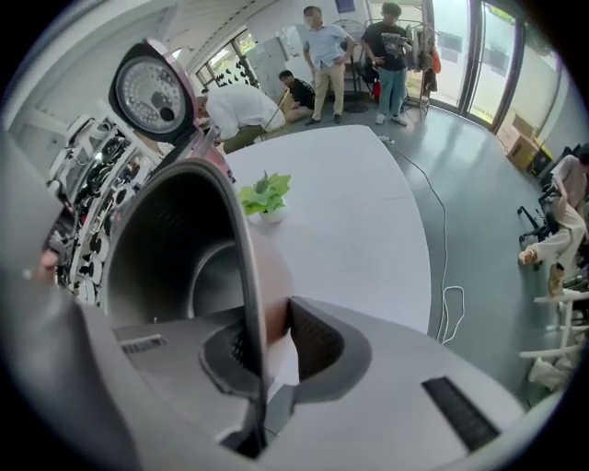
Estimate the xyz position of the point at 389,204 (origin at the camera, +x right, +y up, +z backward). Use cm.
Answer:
(18.9, 5.3, -23.7)

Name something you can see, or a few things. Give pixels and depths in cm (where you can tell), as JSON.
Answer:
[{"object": "raised lid", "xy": [152, 91]}, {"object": "small plant", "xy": [266, 195], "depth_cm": 21.9}]

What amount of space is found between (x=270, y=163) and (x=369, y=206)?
1.019 ft

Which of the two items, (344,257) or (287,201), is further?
(287,201)

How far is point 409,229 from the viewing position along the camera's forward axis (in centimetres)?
20.7

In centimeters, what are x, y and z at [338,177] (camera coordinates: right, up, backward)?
(10.5, 12.6, -29.8)

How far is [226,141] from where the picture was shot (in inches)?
41.56

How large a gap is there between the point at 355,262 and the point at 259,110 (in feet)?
4.382

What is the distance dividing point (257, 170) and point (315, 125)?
211.4 centimetres

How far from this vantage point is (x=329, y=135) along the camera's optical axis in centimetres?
37.3

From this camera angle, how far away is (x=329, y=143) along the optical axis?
35.5cm

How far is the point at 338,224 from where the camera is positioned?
254mm

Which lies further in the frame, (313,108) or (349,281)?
(313,108)

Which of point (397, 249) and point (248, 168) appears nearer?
point (397, 249)

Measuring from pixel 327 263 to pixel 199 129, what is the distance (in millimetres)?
427

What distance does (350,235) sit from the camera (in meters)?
0.238

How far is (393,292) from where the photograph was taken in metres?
0.180

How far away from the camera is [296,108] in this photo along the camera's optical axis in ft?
6.160
